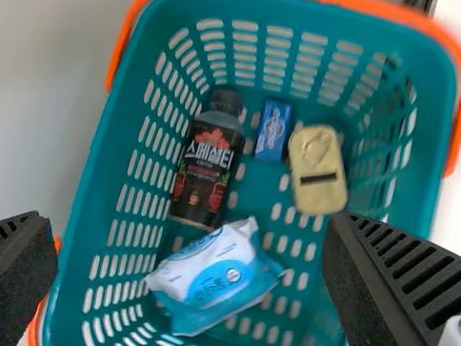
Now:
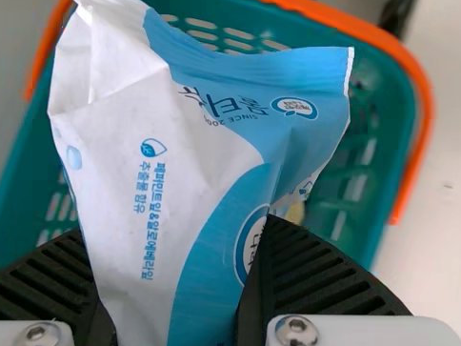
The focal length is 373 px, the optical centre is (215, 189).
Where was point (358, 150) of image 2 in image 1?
[398, 123]
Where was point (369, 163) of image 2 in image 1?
[412, 131]
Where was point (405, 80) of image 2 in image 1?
[441, 49]
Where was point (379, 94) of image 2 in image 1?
[416, 68]
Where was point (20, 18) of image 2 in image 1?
[78, 32]
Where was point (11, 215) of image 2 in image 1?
[89, 200]
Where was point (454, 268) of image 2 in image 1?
out of view
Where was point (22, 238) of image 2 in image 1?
[95, 225]
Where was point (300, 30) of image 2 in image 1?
[338, 18]
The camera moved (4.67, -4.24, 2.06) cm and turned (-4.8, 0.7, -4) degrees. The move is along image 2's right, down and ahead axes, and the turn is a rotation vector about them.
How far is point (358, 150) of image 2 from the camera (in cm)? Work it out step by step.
Same point in image 1: (398, 123)
Lens distortion: small
With the camera's turn undone = (398, 123) rotated by (4.8, -0.7, 4) degrees = (401, 104)
Shift in y = 104 − 150 = -46 px
Pixels from centre = 104 − 189 = -85 px
Depth = (focal length × move down − pixels from centre × move ahead) ÷ shift = (373 × (-4.24) − (-85) × 2.06) ÷ (-46) = (-1581.52 − (-175.1)) ÷ (-46) = -1406.42 ÷ (-46) = 30.6 cm
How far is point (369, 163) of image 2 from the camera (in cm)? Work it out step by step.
Same point in image 1: (412, 131)
Lens distortion: small
With the camera's turn undone = (412, 131) rotated by (4.8, -0.7, 4) degrees = (414, 113)
Shift in y = 113 − 163 = -50 px
Pixels from centre = 113 − 189 = -76 px
Depth = (focal length × move down − pixels from centre × move ahead) ÷ shift = (373 × (-4.24) − (-76) × 2.06) ÷ (-50) = (-1581.52 − (-156.56)) ÷ (-50) = -1424.96 ÷ (-50) = 28.5 cm
